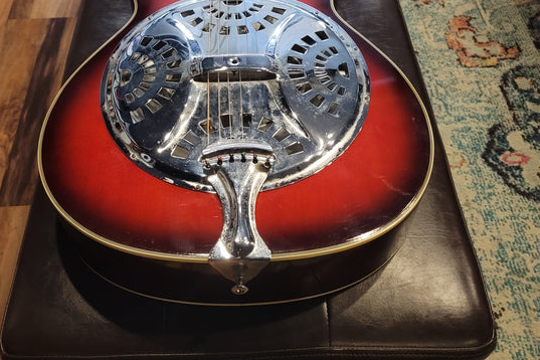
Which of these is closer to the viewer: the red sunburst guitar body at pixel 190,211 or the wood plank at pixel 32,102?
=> The red sunburst guitar body, I think.
